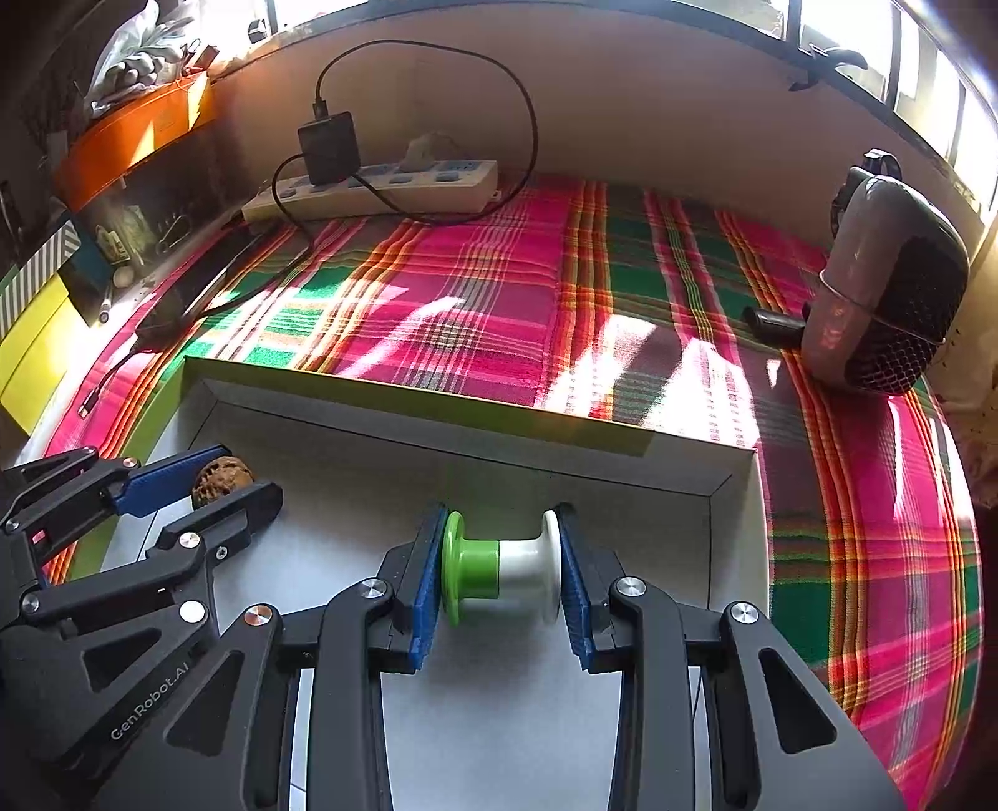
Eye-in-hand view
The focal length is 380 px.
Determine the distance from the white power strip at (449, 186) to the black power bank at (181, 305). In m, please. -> 0.224
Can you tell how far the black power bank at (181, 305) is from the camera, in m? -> 0.204
